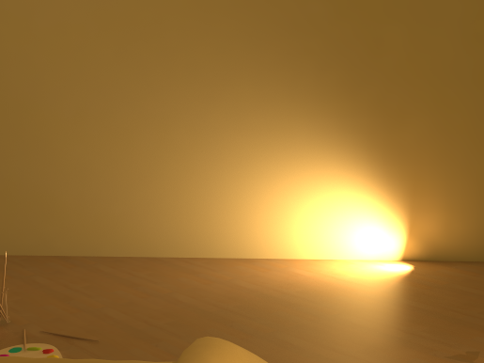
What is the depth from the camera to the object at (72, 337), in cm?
357.8
